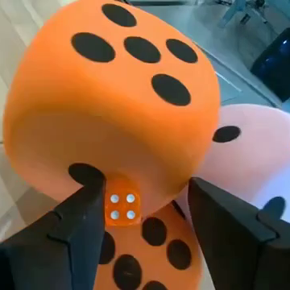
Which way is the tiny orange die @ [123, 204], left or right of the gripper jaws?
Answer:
Left
